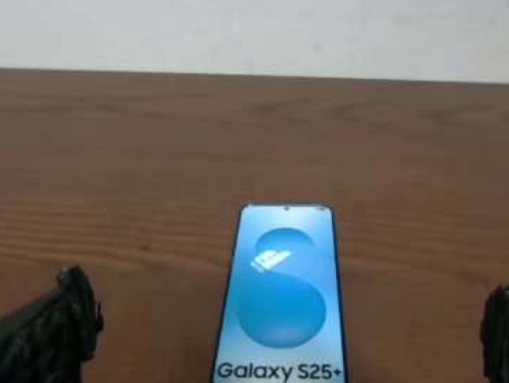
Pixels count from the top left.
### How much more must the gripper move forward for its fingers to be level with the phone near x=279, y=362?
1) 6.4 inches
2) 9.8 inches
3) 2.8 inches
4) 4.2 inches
4

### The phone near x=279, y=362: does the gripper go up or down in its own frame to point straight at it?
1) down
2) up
1

